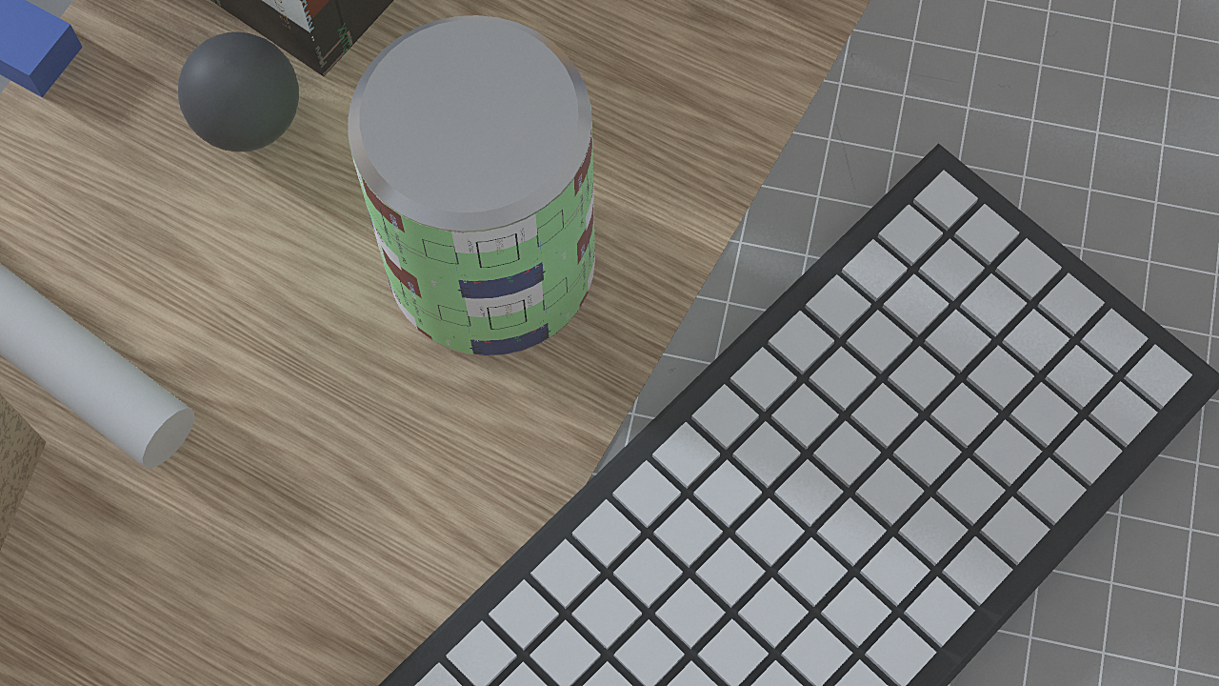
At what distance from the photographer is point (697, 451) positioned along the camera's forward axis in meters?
0.587

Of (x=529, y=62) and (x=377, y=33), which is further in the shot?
(x=377, y=33)

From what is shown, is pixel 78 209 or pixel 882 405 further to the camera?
pixel 78 209

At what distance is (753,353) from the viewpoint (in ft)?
1.979

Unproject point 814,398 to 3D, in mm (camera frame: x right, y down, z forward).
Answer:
(69, 19, 594)

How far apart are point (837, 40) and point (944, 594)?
0.719 feet

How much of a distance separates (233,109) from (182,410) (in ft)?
0.353

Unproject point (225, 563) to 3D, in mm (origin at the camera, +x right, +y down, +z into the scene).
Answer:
(-129, 74, 590)

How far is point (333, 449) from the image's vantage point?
60.5 cm

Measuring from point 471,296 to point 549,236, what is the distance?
3.8cm

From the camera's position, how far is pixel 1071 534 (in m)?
0.579

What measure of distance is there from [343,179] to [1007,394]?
249mm

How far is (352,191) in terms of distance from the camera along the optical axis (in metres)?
0.642

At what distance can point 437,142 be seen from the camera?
525mm

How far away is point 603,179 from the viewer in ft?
2.111

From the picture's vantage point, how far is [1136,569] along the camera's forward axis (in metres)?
0.590

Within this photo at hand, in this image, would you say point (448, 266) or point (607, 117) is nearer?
point (448, 266)
